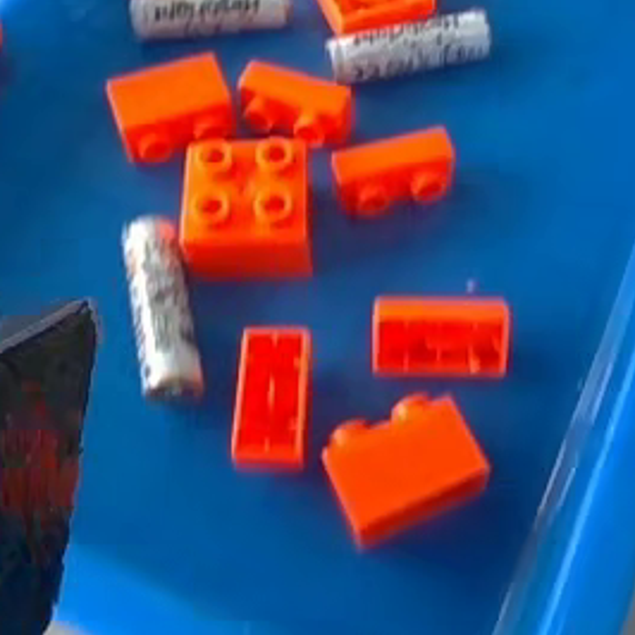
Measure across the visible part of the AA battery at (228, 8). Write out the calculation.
True size ≈ 4.3 cm
Edge pixels: (132, 18), (289, 3)
Size in pixels = √((289 - 132)² + (18 - 3)²) = 158 px
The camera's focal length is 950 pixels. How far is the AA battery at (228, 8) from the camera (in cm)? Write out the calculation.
Depth = focal length · true size / size in pixels = 950 · 4.3 / 158 = 25.9 cm
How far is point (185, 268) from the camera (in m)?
0.220
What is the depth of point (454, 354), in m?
0.204
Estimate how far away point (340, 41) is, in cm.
24.6
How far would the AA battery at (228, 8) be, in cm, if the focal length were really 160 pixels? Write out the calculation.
Depth = focal length · true size / size in pixels = 160 · 4.3 / 158 = 4.4 cm
